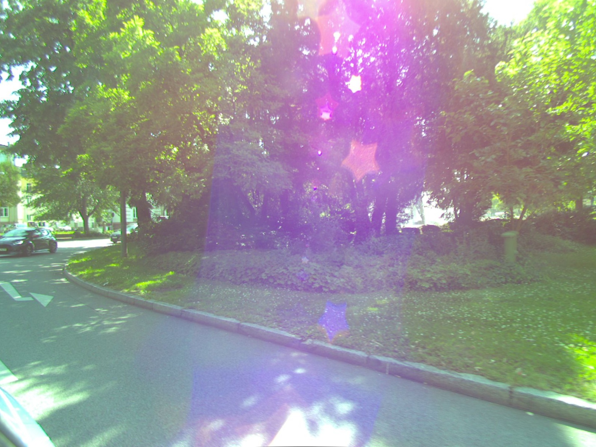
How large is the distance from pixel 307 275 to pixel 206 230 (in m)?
7.12

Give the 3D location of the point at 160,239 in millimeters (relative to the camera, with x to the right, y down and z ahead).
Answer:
(-4533, 510, 12373)

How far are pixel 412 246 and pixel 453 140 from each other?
3.61 m

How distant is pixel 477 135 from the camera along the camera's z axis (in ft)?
28.3

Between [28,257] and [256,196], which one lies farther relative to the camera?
[256,196]

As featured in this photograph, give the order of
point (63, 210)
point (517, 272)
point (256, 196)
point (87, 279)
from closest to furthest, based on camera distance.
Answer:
point (517, 272) < point (87, 279) < point (256, 196) < point (63, 210)

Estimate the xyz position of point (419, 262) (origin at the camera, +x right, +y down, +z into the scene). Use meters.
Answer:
(2.55, 0.79, 7.69)

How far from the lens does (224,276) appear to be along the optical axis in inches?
337

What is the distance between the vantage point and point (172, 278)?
891 centimetres

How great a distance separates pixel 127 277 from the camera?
30.9ft

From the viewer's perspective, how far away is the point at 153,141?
32.8 feet

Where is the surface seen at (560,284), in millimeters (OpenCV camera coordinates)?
(4528, 1022, 6332)

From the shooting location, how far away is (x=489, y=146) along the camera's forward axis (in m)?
9.40

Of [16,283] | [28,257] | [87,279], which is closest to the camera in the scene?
[87,279]

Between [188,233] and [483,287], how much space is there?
9175 mm

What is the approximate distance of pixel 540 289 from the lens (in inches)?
241

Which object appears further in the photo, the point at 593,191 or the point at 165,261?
the point at 165,261

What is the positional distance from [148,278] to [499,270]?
25.5 feet

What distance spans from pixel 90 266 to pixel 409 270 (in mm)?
10453

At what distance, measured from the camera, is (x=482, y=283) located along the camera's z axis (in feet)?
21.1

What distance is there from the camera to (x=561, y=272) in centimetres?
732

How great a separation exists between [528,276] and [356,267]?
3.18m
